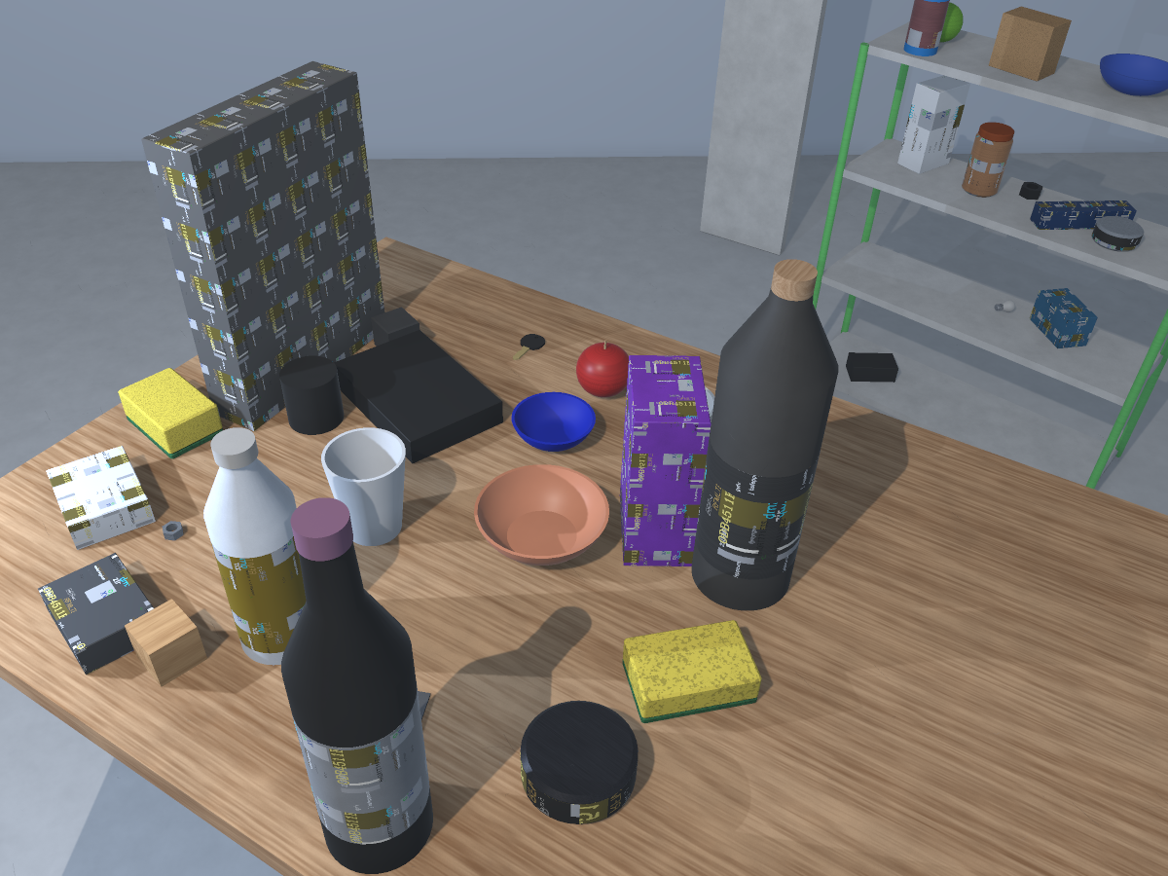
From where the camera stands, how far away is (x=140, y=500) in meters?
0.925

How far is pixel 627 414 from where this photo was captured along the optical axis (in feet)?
2.941

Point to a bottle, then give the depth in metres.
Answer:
[254,546], 0.741 metres

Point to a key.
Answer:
(529, 344)

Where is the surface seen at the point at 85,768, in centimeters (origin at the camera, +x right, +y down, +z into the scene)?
(-80.6, 53.4, 165.6)

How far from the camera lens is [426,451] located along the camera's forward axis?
1.020 metres

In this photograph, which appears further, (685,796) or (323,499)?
(685,796)

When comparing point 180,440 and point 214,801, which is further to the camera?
point 180,440

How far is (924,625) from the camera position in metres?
0.877

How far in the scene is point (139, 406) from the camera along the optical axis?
1016mm

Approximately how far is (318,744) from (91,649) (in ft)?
1.005

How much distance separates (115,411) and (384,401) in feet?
0.941

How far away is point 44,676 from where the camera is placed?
2.666 ft

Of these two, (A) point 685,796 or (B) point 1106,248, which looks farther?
(B) point 1106,248

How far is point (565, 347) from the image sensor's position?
3.868 feet

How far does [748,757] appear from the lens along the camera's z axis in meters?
0.773

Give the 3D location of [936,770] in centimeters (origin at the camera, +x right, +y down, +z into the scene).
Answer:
(26.5, 24.9, 76.9)

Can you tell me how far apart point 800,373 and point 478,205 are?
2.574 meters

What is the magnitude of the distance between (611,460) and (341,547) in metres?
0.522
